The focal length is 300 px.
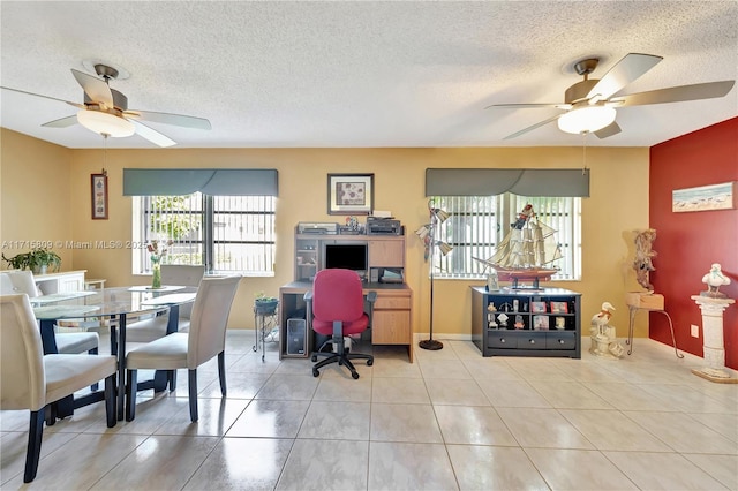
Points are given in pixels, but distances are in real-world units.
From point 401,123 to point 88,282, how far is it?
14.0 feet

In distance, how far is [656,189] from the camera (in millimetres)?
3605

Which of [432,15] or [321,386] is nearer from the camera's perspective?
[432,15]

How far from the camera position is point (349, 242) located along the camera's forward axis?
11.9 feet

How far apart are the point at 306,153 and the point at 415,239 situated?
183 centimetres

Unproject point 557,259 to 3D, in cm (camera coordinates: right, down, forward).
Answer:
(237, 18, 371)

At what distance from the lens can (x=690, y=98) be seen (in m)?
1.77

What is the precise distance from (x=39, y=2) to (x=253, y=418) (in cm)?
267

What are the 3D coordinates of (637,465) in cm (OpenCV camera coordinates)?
(152, 125, 168)

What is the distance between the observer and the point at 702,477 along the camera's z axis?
1586mm

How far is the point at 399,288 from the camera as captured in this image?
3.23m

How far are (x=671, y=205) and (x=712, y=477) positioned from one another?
3.00 meters

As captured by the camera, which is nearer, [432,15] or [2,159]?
[432,15]

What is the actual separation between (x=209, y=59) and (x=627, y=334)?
524 cm

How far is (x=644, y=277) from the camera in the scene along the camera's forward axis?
3484mm

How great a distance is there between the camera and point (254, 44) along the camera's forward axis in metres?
1.81

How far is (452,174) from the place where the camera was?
3.76 metres

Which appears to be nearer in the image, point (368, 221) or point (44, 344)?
point (44, 344)

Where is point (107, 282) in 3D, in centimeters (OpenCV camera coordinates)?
(-352, 51, 399)

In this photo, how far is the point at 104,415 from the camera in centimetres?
212

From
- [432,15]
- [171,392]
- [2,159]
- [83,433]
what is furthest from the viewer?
[2,159]

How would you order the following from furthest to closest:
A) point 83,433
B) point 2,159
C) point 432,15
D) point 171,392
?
point 2,159
point 171,392
point 83,433
point 432,15

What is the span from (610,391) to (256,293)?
388cm
